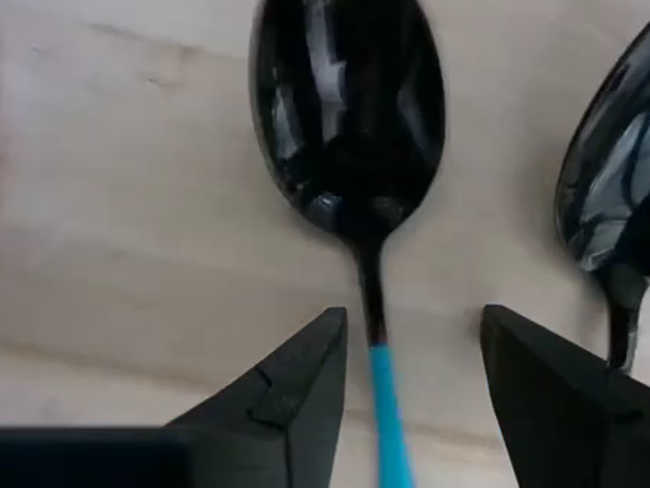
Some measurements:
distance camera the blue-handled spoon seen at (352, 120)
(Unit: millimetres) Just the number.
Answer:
86
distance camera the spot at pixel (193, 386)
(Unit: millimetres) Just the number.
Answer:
123
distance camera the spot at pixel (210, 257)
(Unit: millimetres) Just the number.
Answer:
111
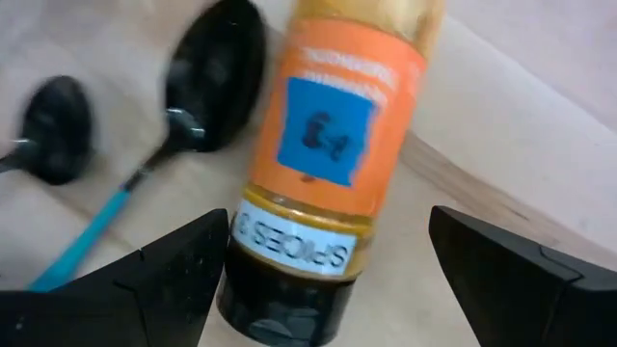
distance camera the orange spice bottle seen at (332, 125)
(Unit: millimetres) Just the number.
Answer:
86
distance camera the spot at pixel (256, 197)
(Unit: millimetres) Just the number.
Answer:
91
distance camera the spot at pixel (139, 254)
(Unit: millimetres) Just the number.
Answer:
71
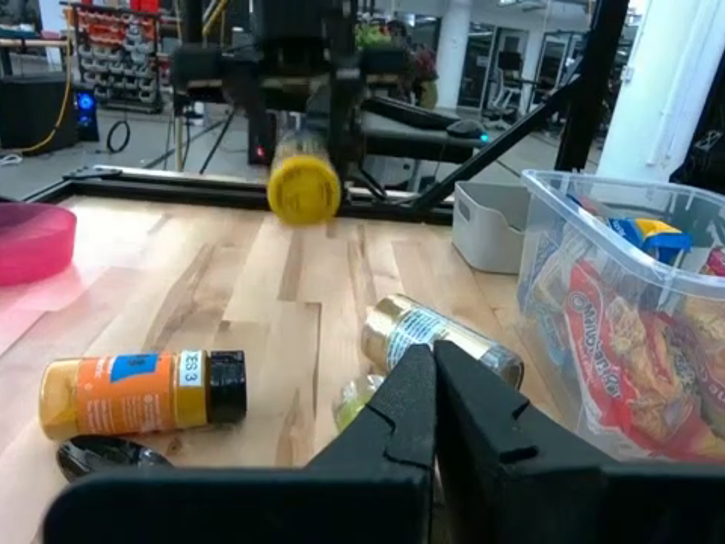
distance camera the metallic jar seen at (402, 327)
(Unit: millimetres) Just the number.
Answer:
358
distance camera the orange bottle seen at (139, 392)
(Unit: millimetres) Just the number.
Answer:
283
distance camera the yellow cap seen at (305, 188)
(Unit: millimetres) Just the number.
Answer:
312
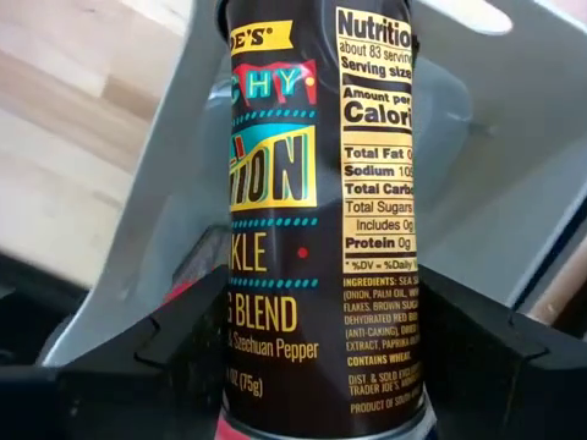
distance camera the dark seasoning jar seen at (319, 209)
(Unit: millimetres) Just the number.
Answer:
76
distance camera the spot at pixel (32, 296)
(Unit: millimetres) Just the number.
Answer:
215
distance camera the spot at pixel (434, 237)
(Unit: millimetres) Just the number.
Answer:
198
